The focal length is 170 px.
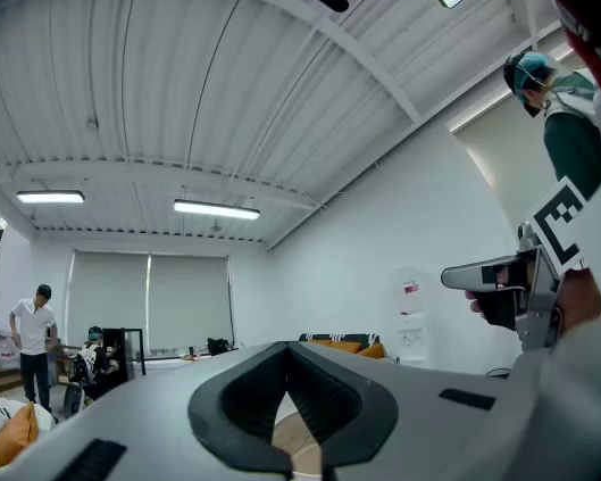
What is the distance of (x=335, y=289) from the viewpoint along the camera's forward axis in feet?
8.01

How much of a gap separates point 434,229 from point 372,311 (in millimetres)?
1168

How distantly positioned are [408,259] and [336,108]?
169.1 cm

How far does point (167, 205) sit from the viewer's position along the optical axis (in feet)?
7.11

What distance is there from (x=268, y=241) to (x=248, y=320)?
5.909ft

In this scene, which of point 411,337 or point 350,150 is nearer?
point 411,337

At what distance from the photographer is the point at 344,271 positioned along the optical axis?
235.9 centimetres

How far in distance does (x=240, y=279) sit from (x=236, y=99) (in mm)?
3094

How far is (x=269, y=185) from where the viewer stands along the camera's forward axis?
232.8 cm

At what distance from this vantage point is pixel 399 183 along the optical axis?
6.151 feet

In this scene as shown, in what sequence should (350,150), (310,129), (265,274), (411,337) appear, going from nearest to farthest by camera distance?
(411,337) → (310,129) → (350,150) → (265,274)

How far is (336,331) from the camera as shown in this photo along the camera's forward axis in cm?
230.8

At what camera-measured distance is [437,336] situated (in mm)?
1328

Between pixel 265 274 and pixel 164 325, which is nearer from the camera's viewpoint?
pixel 164 325

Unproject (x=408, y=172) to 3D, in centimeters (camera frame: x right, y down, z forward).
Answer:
(124.1, -79.7, 179.1)

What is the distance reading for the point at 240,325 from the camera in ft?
10.02

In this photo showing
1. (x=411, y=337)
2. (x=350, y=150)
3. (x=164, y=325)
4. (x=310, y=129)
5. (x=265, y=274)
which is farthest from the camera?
(x=265, y=274)

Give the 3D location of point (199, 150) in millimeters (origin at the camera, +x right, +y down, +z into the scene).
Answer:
(-1054, -989, 1575)

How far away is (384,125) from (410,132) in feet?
0.97

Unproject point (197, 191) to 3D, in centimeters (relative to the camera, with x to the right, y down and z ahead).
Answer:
(-139.1, -69.5, 208.8)

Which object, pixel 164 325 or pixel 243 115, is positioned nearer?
pixel 243 115

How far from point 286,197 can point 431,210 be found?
1781 mm

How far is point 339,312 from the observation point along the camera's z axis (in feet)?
7.66
